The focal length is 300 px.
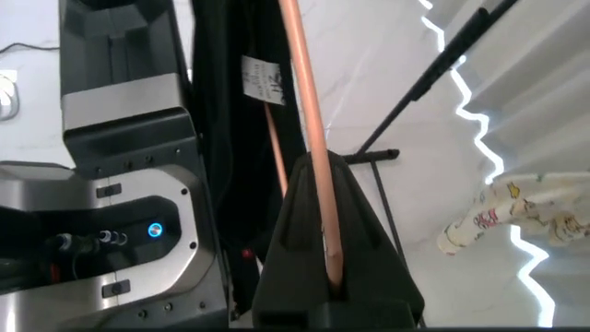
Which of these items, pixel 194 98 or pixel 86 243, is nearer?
pixel 86 243

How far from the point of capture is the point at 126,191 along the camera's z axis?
330mm

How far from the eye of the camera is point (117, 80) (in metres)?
0.363

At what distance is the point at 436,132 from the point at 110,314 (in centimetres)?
139.7

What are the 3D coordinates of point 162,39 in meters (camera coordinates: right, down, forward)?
(-0.172, -0.164, 0.387)

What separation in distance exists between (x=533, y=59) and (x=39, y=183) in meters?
1.392

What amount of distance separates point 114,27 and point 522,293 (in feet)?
4.973

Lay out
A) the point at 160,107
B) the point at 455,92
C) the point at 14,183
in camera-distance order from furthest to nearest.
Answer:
the point at 455,92 > the point at 160,107 > the point at 14,183

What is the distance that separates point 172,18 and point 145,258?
0.316m

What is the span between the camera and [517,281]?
1.147 meters

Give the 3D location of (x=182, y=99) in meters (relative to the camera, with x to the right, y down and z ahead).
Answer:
(-0.135, -0.079, 0.361)

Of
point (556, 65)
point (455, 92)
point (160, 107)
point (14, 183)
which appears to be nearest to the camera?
point (14, 183)

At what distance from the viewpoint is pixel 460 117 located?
1.392 metres

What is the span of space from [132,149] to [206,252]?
160 millimetres

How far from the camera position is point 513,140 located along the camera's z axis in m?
1.163

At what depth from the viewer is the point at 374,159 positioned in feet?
4.157

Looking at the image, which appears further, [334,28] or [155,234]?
[334,28]

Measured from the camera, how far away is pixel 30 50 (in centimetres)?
112.9

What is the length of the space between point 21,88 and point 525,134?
6.181 feet

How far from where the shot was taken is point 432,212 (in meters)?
1.236

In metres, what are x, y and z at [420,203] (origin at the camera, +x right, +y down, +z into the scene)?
(0.536, 0.165, 1.246)

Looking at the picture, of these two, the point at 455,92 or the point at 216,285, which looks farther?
the point at 455,92

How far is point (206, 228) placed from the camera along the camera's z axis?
0.327m
